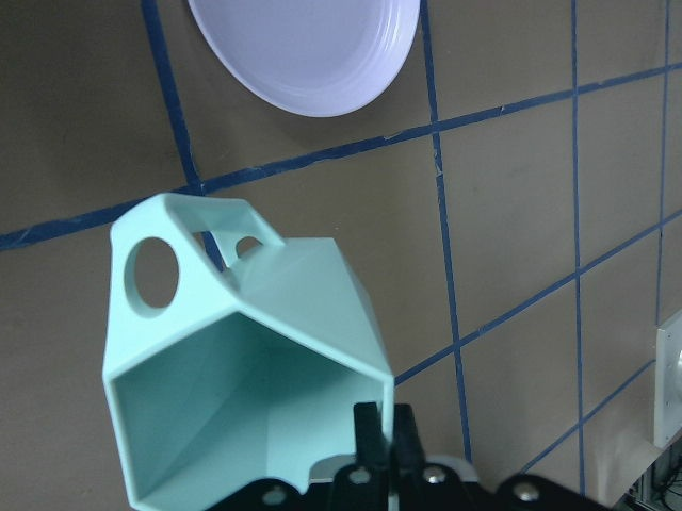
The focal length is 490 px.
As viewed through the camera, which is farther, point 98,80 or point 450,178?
point 450,178

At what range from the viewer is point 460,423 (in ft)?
1.90

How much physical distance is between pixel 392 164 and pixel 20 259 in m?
0.30

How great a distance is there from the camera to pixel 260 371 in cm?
21.4

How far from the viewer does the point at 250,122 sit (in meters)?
0.37

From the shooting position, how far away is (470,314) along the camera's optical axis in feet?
1.82

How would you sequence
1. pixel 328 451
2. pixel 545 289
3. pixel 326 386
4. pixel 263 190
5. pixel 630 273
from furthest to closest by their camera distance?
pixel 630 273 → pixel 545 289 → pixel 263 190 → pixel 326 386 → pixel 328 451

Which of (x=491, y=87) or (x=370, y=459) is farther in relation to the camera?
(x=491, y=87)

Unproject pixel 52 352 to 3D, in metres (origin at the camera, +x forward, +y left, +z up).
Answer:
(0.316, 0.186, -0.061)

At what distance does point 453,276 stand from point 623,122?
369 millimetres

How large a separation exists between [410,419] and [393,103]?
351mm

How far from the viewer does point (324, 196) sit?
1.365ft

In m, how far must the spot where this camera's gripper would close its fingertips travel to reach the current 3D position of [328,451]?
0.03

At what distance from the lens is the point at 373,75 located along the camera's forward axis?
0.40m

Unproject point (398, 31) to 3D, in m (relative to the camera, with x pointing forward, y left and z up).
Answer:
(0.409, -0.045, 0.187)

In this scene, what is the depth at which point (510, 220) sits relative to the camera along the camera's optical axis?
568 millimetres

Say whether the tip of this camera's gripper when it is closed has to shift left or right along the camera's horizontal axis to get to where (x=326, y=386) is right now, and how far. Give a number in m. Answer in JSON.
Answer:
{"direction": "left", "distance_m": 0.019}

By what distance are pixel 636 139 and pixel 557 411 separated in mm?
406

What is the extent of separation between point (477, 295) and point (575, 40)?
0.32 m

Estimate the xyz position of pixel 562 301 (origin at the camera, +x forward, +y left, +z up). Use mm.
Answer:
(664, -293, -60)

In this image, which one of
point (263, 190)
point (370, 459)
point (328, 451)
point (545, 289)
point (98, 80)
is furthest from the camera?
point (545, 289)

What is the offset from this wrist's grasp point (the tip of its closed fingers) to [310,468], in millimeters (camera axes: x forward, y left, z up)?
(-34, 21, 3)

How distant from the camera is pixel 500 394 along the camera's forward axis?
61.7 cm

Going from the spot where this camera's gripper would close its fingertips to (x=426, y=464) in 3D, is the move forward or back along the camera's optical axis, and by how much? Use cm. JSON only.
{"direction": "back", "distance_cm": 4.4}

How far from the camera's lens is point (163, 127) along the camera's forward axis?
33.1 centimetres

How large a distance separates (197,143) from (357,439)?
27.1 centimetres

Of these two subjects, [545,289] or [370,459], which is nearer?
[370,459]
